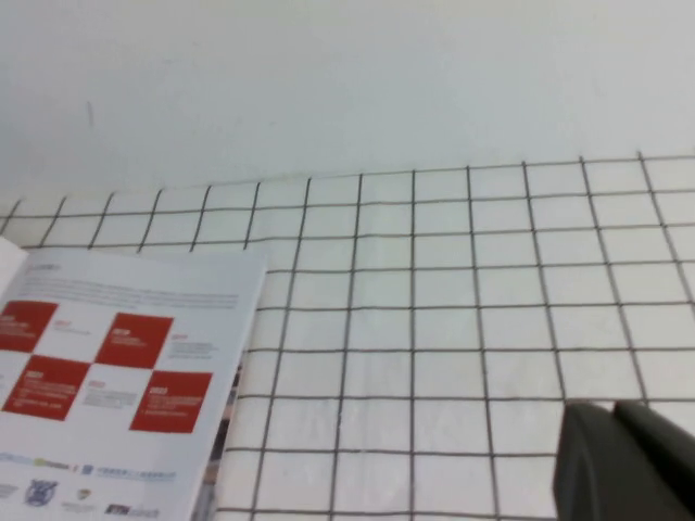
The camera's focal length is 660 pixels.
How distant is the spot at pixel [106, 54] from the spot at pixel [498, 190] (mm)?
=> 337 mm
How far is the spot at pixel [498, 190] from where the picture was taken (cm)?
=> 56.7 cm
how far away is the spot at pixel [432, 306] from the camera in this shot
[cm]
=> 49.0 cm
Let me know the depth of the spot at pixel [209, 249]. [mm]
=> 564 mm
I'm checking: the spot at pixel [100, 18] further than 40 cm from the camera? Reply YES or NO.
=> YES
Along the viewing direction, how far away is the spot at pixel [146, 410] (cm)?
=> 45.4 cm
